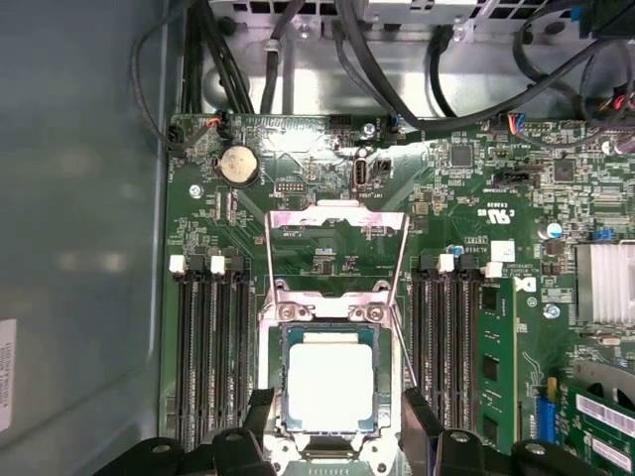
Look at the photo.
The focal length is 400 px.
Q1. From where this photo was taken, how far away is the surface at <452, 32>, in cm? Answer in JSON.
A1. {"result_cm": 23.1}

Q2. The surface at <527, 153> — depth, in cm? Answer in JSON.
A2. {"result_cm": 21.9}

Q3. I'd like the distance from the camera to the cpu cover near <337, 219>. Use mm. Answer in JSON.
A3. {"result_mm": 214}

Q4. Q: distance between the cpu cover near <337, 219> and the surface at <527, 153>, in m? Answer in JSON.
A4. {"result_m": 0.113}

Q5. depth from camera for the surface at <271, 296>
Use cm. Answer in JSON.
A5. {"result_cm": 20.9}

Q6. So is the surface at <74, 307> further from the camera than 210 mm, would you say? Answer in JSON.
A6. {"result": false}

